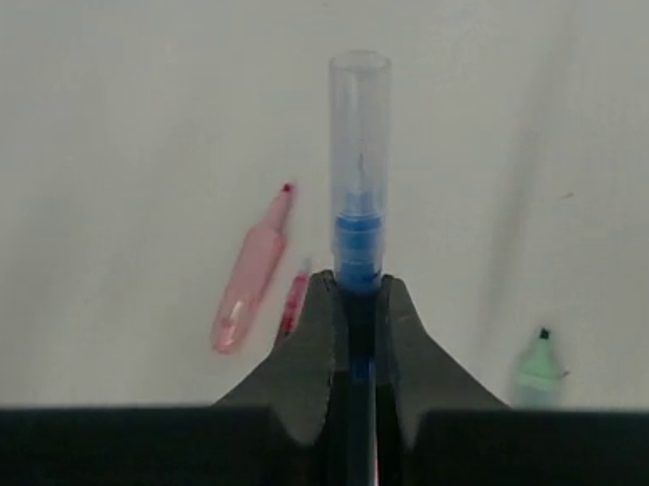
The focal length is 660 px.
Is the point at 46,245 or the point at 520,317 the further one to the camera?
the point at 46,245

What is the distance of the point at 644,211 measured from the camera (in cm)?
34.6

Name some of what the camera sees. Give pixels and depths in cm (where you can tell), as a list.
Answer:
- thin red pen (290, 297)
- dark blue pen (363, 465)
- clear whitish pen cap (359, 124)
- pink cap (247, 277): 43.5 cm

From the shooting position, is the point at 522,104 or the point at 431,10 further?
the point at 431,10

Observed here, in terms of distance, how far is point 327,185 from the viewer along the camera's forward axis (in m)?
0.433

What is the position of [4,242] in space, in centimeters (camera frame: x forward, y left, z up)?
(55.1, 25.9, 0.1)

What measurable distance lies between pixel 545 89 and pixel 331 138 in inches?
5.48

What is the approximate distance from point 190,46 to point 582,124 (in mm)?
301

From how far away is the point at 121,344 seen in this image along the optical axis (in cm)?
48.1

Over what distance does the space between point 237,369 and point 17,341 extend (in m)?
0.200

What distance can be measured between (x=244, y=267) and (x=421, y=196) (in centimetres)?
12.5

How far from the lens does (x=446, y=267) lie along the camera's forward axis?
38.9 cm

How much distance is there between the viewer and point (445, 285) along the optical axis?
38.7cm

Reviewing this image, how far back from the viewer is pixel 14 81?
0.586 metres

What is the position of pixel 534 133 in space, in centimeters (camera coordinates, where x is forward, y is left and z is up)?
(38.0, -12.5, 6.5)

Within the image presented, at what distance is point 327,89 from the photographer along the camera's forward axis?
44.5 centimetres

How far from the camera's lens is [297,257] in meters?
0.433

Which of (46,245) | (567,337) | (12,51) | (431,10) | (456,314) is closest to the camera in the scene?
(567,337)
